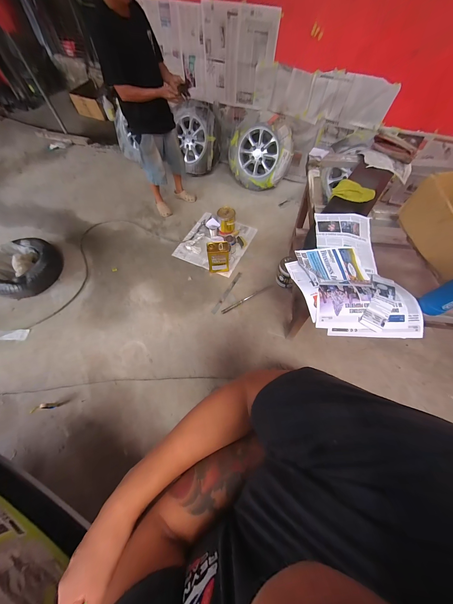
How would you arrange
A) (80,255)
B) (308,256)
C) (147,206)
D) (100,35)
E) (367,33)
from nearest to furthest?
(308,256) < (100,35) < (367,33) < (80,255) < (147,206)

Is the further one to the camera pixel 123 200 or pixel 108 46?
pixel 123 200

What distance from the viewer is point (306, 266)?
0.872m

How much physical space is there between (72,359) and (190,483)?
1.521 m

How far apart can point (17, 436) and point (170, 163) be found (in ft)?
7.244

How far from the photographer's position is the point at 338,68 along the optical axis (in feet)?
4.908

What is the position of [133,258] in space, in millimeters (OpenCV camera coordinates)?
(-819, -381, 1880)

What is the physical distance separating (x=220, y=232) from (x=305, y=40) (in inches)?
54.92

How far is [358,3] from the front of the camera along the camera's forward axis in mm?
1257

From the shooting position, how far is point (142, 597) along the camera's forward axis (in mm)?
184

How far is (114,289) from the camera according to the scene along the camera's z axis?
1.746 m

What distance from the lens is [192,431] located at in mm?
293

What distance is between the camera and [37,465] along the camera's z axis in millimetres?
1118

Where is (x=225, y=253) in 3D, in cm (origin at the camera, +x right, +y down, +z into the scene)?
(-0.5, -37.2, 165.2)

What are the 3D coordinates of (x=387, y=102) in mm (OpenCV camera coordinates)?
(1138, -1411, 1508)

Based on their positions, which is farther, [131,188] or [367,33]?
[131,188]

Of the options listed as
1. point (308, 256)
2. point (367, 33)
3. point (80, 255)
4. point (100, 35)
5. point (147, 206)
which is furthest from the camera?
point (147, 206)

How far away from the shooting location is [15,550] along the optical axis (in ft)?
1.615

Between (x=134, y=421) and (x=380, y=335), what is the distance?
133.6 cm

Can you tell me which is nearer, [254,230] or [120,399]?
[120,399]

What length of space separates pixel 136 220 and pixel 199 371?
5.312 ft

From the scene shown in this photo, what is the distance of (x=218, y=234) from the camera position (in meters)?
1.968

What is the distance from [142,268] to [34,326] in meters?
0.875
